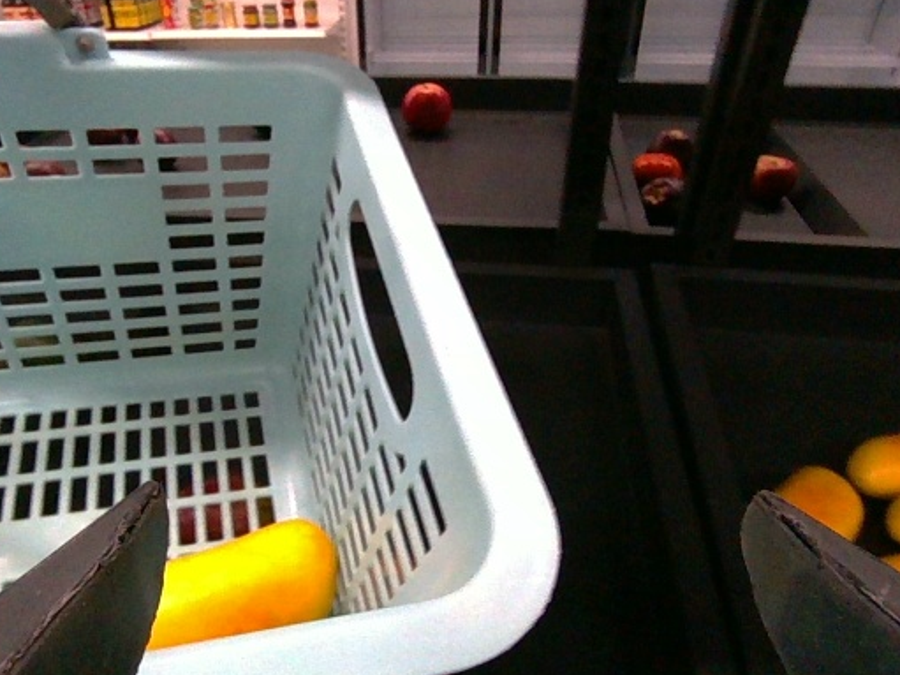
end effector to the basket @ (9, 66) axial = 23.9 centimeters
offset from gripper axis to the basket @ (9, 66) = left by 17.2 centimeters; up by 2.9 centimeters
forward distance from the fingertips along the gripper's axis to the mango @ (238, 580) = 13.8 centimeters
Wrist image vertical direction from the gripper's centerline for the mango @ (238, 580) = down
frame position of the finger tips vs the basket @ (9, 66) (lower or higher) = lower
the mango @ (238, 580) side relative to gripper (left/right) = left
